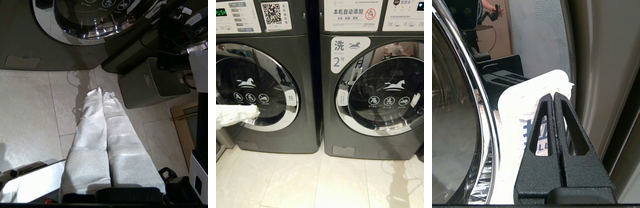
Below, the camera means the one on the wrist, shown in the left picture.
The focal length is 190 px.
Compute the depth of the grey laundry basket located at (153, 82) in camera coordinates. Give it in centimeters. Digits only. 117.6
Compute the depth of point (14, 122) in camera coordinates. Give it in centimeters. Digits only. 90.2
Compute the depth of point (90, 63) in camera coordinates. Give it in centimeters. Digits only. 120.3
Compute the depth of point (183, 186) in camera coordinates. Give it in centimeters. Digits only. 58.6
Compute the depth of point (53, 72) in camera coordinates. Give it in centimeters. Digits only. 112.6
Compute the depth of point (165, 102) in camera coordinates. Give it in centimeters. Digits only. 169.3
